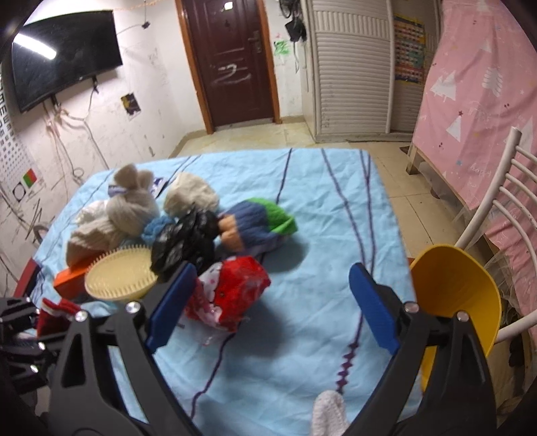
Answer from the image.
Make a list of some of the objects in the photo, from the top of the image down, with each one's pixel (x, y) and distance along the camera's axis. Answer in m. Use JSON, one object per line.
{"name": "white cabinet", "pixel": [350, 90], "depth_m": 1.457}
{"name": "beige knit hat", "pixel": [188, 190], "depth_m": 0.183}
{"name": "beige knit hat", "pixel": [128, 212], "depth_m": 0.161}
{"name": "blue and green knit hat", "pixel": [262, 225], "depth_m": 0.153}
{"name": "black plastic bag", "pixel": [190, 239], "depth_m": 0.139}
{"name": "yellow bristle brush", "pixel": [125, 274], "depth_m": 0.128}
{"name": "red plastic bag", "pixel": [221, 298], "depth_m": 0.108}

